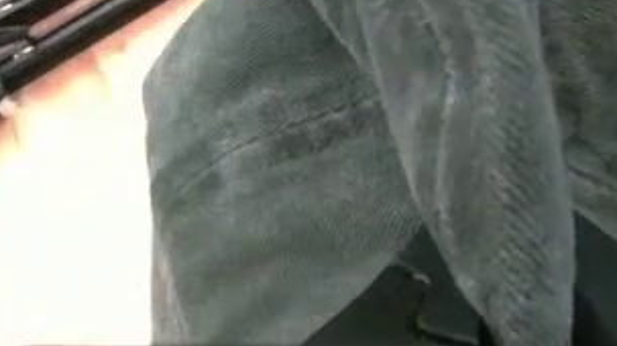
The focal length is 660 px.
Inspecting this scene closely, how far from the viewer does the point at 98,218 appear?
46.3 centimetres

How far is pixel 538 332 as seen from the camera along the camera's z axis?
0.07m

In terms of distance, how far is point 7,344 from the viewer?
0.44 meters

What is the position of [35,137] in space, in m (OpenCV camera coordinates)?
(-0.189, -0.027, 0.510)

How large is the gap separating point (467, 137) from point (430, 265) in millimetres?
15

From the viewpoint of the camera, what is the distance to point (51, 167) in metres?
0.49

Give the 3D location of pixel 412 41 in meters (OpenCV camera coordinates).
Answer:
(0.013, -0.017, 0.083)

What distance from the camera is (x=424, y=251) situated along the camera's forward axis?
3.15 inches

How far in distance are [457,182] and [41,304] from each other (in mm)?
415

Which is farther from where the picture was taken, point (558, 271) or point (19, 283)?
point (19, 283)

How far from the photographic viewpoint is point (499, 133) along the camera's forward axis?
72 mm

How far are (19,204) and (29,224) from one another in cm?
2.0

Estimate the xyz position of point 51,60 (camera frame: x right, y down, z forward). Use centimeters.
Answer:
(-19.0, -8.7, 53.8)

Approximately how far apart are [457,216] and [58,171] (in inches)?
17.91

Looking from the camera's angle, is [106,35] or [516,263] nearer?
[516,263]

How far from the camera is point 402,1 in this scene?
84 millimetres

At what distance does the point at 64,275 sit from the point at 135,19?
0.683ft

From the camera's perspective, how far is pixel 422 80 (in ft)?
0.27

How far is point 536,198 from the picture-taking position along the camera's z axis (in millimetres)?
70

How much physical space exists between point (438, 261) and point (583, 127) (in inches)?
1.86
